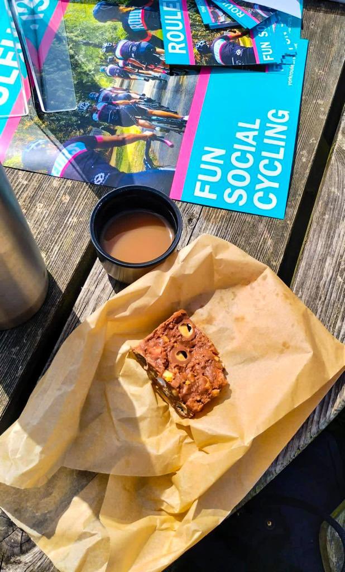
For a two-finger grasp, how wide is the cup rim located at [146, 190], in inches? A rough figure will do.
It measures about 3 inches.

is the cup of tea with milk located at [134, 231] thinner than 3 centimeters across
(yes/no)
no

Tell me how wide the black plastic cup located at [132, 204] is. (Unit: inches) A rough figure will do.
My estimate is 3 inches.

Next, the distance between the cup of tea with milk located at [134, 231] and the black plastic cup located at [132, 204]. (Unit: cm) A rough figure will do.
2 centimeters

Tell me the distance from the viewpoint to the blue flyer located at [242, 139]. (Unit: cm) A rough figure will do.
It's roughly 57 centimeters from the lens.

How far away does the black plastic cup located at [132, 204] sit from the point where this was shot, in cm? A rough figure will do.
52 centimeters, roughly.

